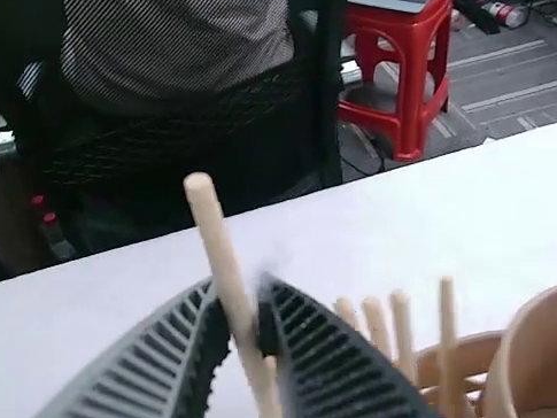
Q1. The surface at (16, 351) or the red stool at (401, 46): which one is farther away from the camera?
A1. the red stool at (401, 46)

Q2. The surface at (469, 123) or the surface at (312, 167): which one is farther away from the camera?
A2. the surface at (469, 123)

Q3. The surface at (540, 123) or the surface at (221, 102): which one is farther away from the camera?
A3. the surface at (540, 123)

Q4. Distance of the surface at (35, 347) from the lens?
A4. 397 millimetres

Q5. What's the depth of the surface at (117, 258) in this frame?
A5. 441 millimetres

